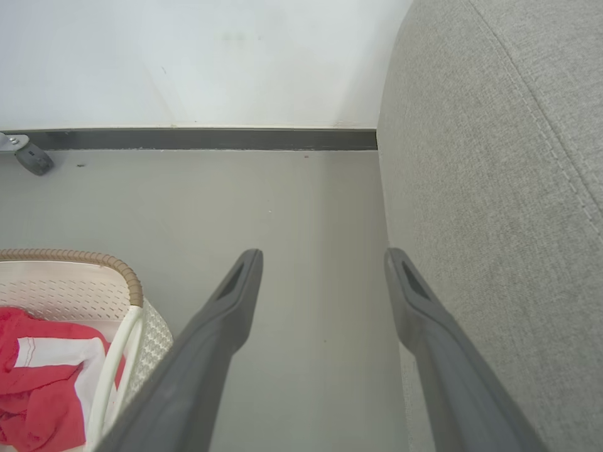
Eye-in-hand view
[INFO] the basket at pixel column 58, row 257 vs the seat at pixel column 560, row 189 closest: seat
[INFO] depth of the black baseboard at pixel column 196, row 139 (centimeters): 64
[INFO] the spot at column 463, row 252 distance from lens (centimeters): 16
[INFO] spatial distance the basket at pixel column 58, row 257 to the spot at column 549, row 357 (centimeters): 42
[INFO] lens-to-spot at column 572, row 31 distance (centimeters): 16
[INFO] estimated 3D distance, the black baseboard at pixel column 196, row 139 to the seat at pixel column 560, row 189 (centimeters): 63
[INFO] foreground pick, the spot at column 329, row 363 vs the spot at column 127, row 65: spot at column 329, row 363
